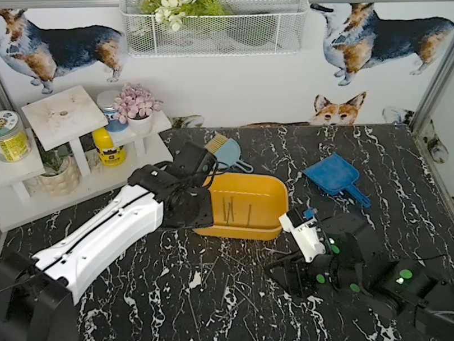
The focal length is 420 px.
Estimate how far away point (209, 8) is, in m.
0.826
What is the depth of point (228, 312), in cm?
89.3
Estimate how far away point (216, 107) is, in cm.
123.5
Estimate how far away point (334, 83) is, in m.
1.165
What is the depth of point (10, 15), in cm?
98.8
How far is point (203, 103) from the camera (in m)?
1.232
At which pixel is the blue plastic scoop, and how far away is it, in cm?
(335, 174), 113.5 cm
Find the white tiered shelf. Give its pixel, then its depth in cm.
(68, 158), 105.1 cm
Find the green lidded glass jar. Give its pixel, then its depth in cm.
(4, 130), 90.2 cm
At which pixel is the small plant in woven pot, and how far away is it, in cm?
(60, 178), 102.4 cm
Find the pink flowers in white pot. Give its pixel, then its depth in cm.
(134, 106), 92.9 cm
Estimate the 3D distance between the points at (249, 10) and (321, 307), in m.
0.676
